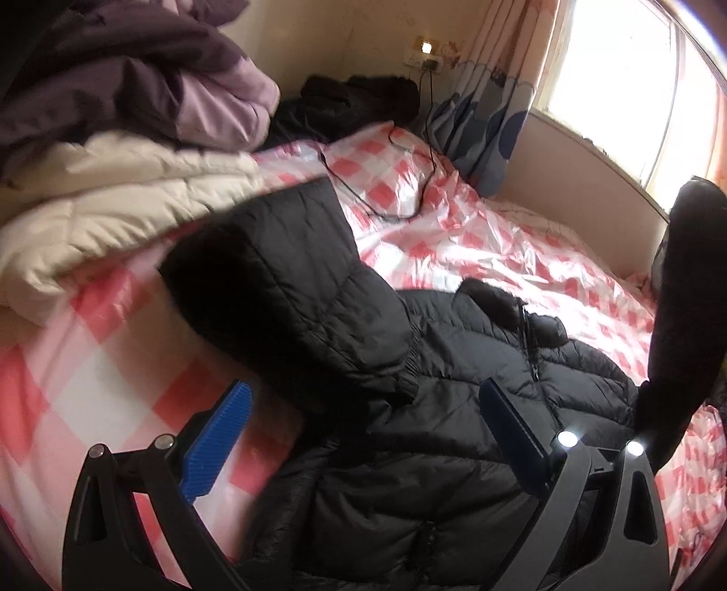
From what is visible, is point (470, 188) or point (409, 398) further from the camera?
point (470, 188)

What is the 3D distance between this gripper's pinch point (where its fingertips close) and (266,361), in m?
0.092

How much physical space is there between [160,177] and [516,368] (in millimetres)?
425

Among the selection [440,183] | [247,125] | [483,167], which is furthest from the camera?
[483,167]

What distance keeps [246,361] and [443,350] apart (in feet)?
0.678

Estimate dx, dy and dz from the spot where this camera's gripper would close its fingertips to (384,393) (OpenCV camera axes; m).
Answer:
(0.017, 0.038, 0.090)

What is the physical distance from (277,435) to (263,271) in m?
0.140

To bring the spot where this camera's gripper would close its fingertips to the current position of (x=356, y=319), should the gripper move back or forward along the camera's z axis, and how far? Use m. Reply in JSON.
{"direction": "forward", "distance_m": 0.096}

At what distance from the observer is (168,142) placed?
162 millimetres

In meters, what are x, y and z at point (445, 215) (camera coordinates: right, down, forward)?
(0.191, -0.211, 0.617)

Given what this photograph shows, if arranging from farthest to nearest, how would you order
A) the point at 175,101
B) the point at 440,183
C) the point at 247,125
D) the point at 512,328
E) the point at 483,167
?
1. the point at 483,167
2. the point at 440,183
3. the point at 512,328
4. the point at 247,125
5. the point at 175,101

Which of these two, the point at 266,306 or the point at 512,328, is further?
the point at 512,328

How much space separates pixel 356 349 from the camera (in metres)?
0.208

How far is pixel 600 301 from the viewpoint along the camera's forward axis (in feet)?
2.058

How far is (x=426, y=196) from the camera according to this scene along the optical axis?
67.5cm

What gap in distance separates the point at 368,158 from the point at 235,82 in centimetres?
50.1

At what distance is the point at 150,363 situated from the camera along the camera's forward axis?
0.151 m

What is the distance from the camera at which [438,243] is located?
1.861 feet

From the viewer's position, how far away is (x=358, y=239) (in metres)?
0.493

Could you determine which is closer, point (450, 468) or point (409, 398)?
point (450, 468)

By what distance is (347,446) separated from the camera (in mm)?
198

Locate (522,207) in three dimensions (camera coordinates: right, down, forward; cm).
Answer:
(58.7, -35.9, 87.3)

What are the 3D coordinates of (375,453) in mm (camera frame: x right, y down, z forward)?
(8, 115, 194)

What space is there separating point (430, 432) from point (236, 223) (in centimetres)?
20.9

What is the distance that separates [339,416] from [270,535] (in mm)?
111

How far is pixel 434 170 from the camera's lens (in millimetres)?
700

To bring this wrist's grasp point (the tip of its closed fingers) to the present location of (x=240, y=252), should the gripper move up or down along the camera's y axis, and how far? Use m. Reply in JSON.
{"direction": "up", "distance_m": 0.065}
